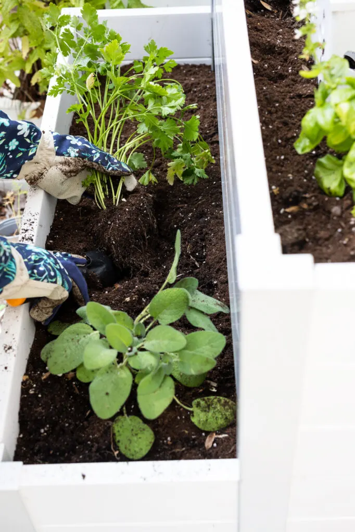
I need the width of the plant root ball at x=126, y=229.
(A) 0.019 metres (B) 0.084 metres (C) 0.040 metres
B

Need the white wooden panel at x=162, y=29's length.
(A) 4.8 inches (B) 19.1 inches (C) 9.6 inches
C

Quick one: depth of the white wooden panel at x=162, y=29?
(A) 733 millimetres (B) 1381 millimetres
B

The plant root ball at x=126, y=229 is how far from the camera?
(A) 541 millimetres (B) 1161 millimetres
B

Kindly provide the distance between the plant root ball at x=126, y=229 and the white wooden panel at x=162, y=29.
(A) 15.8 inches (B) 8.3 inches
A

